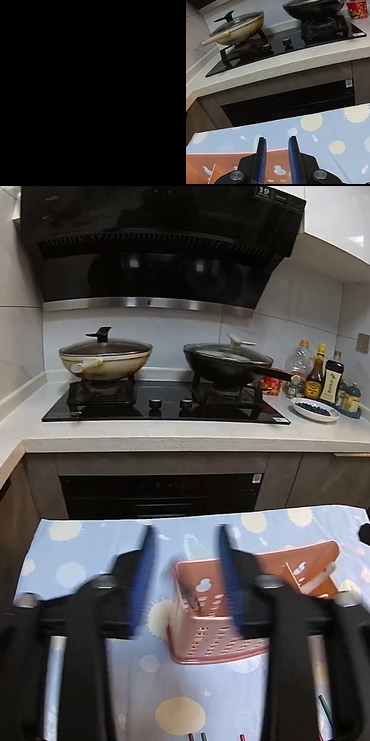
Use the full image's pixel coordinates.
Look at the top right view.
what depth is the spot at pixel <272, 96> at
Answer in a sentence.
The distance from the camera to the spot at pixel <272, 96> is 691 millimeters.
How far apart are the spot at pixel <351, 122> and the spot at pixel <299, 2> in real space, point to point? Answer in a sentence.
The 3D distance between the spot at pixel <351, 122> and the spot at pixel <299, 2> comes to 580 millimeters.
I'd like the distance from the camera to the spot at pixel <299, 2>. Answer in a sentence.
The depth of the spot at pixel <299, 2> is 678 millimeters.
